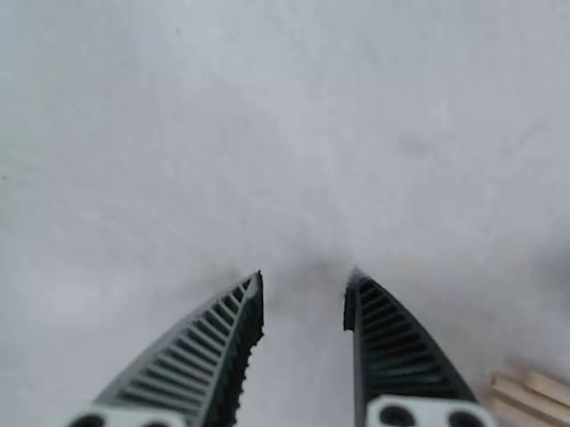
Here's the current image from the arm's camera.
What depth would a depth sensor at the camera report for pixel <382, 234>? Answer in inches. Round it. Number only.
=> 4
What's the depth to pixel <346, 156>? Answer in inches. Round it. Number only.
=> 4
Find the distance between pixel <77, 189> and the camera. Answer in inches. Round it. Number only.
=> 4
